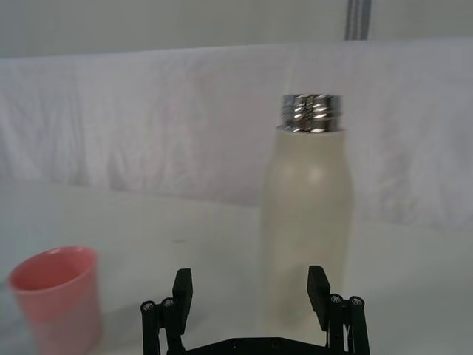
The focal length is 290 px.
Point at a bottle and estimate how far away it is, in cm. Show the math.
Position in the image: (306, 212)
Edges: (261, 212), (349, 222)
Span in the image = sqrt((349 - 261)**2 + (222 - 212)**2) = 89 px
Real span ~ 6.0 cm
Depth = focal length * real span / span in the image = 290 * 6.0 / 89 = 19.6 cm
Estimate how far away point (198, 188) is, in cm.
69.6
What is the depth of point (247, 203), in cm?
66.2
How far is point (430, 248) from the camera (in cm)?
43.0
